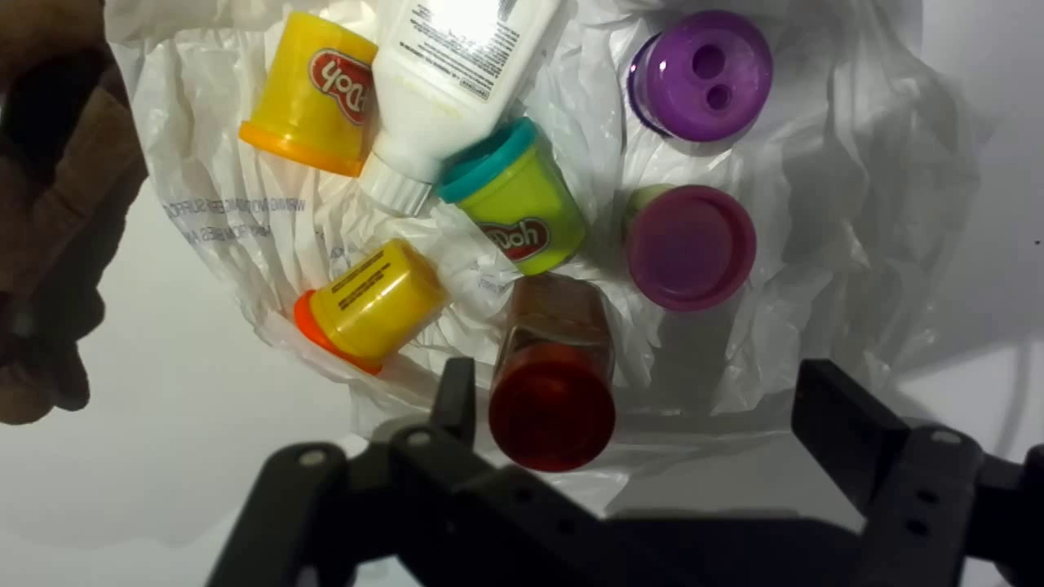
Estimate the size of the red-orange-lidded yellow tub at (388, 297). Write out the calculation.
Actual size ~ 6.0 cm
Edge pixels: (324, 348), (421, 255)
Size in the image = sqrt((421 - 324)**2 + (348 - 255)**2) = 134 px
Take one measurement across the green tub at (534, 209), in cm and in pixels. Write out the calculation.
Actual size ~ 6.3 cm
Edge pixels: (477, 143), (555, 267)
Size in the image = sqrt((555 - 477)**2 + (267 - 143)**2) = 146 px
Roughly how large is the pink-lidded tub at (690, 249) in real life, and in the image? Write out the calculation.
Actual size ~ 5.3 cm
Edge pixels: (626, 248), (756, 248)
Size in the image = 756 - 626 = 130 px
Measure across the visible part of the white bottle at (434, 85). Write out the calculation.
Actual size ~ 5.6 cm
Edge pixels: (375, 56), (502, 119)
Size in the image = sqrt((502 - 375)**2 + (119 - 56)**2) = 142 px
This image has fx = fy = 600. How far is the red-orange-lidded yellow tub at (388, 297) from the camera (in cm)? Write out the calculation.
Depth = focal length * actual size / size in the image = 600 * 6.0 / 134 = 26.9 cm
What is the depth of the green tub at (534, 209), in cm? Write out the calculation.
Depth = focal length * actual size / size in the image = 600 * 6.3 / 146 = 25.9 cm
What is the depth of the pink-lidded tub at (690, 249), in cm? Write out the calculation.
Depth = focal length * actual size / size in the image = 600 * 5.3 / 130 = 24.5 cm
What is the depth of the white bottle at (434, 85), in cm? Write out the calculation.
Depth = focal length * actual size / size in the image = 600 * 5.6 / 142 = 23.7 cm
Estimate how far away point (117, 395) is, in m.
0.34
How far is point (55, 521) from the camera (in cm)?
37.5
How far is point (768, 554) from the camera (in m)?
0.09
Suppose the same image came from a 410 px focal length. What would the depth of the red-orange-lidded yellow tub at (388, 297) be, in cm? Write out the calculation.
Depth = focal length * actual size / size in the image = 410 * 6.0 / 134 = 18.4 cm
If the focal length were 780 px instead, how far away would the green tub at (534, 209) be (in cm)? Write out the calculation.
Depth = focal length * actual size / size in the image = 780 * 6.3 / 146 = 33.7 cm
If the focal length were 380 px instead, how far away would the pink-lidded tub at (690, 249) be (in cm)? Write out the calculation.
Depth = focal length * actual size / size in the image = 380 * 5.3 / 130 = 15.5 cm
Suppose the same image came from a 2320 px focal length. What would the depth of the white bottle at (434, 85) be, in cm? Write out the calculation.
Depth = focal length * actual size / size in the image = 2320 * 5.6 / 142 = 91.5 cm
